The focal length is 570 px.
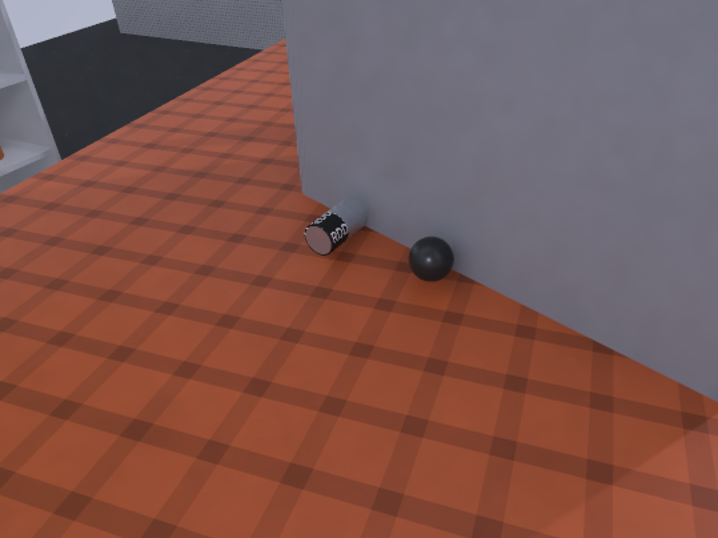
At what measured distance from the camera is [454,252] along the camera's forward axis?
1.675ft

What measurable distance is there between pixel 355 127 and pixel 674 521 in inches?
15.67

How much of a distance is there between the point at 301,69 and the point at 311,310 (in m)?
0.242

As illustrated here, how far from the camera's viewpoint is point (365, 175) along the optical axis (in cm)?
55.7

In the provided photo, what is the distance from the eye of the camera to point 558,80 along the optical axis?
371 millimetres

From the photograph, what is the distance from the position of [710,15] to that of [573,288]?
202 millimetres

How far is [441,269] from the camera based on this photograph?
48.6cm

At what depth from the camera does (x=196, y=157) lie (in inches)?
29.44

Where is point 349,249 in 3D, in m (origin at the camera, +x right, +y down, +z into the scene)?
(-0.009, -0.019, 0.556)

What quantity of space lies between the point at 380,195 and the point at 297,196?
13.2 cm

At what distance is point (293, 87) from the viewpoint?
582mm

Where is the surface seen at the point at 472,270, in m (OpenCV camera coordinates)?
(0.100, 0.002, 0.504)

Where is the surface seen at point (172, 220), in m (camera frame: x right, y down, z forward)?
(-0.197, -0.051, 0.616)

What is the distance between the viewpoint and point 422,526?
0.319 meters

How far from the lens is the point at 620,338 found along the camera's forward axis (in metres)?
0.419

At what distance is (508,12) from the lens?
0.377 m
